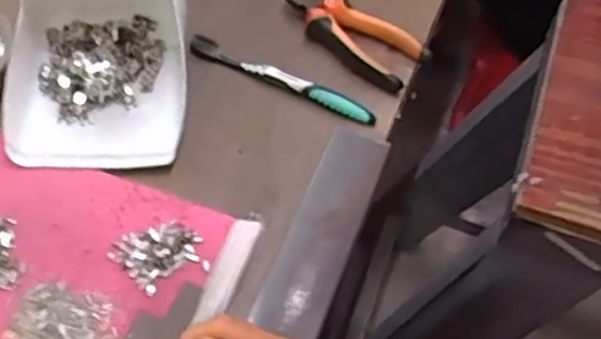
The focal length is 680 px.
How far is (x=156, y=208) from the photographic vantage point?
53.3cm

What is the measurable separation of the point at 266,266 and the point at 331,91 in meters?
0.18

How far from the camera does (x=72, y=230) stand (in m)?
0.51

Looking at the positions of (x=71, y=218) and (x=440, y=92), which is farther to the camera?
(x=440, y=92)

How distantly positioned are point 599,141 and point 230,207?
345 millimetres

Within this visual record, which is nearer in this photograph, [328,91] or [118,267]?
[118,267]

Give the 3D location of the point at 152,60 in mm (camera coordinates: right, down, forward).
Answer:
(-135, -99, 612)

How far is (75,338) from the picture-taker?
1.524ft

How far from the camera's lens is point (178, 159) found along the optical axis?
0.56 m

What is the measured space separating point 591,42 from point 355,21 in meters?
0.25

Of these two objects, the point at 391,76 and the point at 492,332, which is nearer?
the point at 391,76

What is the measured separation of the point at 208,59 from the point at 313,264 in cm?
23.2

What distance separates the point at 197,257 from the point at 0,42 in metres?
0.27

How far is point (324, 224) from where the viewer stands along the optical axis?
541 millimetres

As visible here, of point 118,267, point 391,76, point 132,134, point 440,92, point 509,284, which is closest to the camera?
point 118,267

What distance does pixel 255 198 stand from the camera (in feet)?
1.82

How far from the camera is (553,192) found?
628 mm

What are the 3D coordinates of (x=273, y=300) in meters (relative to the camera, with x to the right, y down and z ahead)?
(-0.021, 0.096, 0.502)

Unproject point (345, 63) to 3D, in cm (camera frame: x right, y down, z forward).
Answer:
(3.9, -9.8, 64.4)

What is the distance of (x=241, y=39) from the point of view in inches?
25.77

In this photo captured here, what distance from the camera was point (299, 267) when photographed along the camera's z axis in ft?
1.70

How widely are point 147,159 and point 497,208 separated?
0.81 meters

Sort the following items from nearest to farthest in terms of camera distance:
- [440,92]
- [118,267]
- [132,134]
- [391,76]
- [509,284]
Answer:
[118,267]
[132,134]
[391,76]
[509,284]
[440,92]
